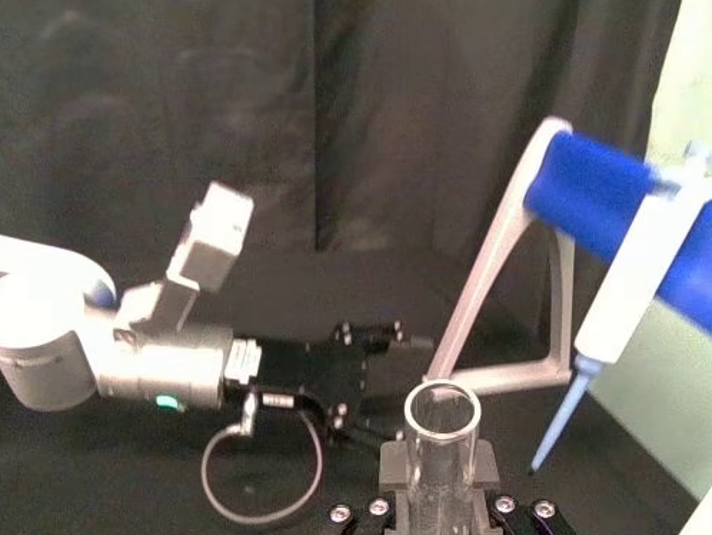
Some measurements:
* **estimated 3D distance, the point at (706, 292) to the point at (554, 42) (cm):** 56.4
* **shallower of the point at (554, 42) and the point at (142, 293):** point at (142, 293)
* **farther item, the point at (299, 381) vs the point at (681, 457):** point at (681, 457)
